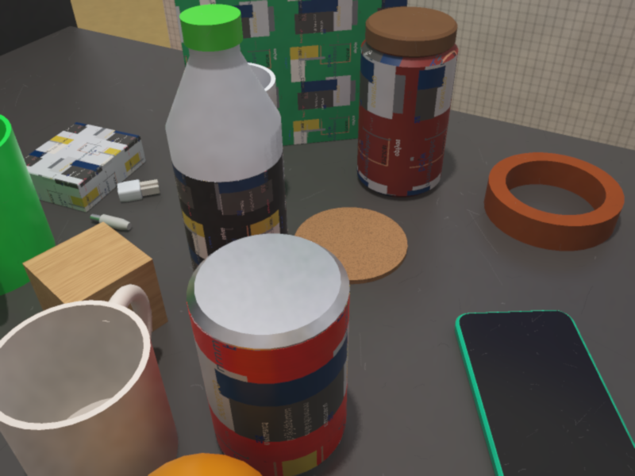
<question>Quick one: depth of pixel (x=36, y=338)? Use cm. Just the number.</question>
<answer>29.9</answer>
<question>Quick one: depth of the coaster at (x=358, y=241)? Use cm. Just the number.</question>
<answer>45.6</answer>
<question>Quick one: depth of the can at (x=273, y=350)? Use cm. Just the number.</question>
<answer>24.5</answer>
<question>Quick one: depth of the jar at (x=405, y=99)? Use cm. Just the number.</question>
<answer>44.3</answer>
